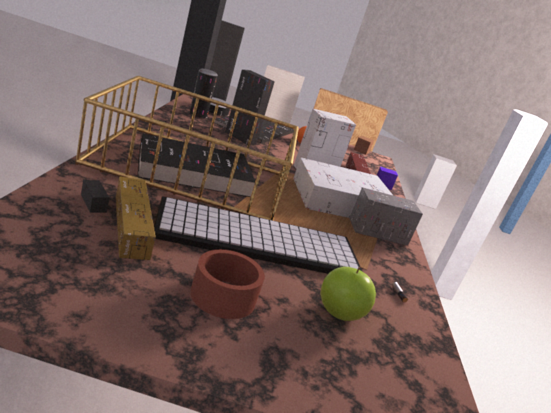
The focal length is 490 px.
Prompt: How much distance separates the camera from the box at (326, 138)?
Response: 47.0 inches

Prompt: Find which of the can at (204, 90) and the point at (172, 362) lies farther from the camera.
Response: The can at (204, 90)

Prompt: What margin of depth does the point at (212, 140) have over the point at (7, 198)?
Response: 5.0 inches

Prompt: Would the point at (467, 221) be farther from the viewpoint than the point at (244, 77)?
Response: Yep

Prompt: What is the distance between the can at (204, 90) and the box at (326, 138), measured point to point?
Response: 15.6 inches

Prompt: distance from the point at (7, 198) to the point at (212, 140)?
Response: 13.3 inches

Prompt: Camera distance of the point at (137, 212)?
Response: 28.9 inches

Prompt: Estimate depth: the point at (260, 316).
Response: 26.1 inches

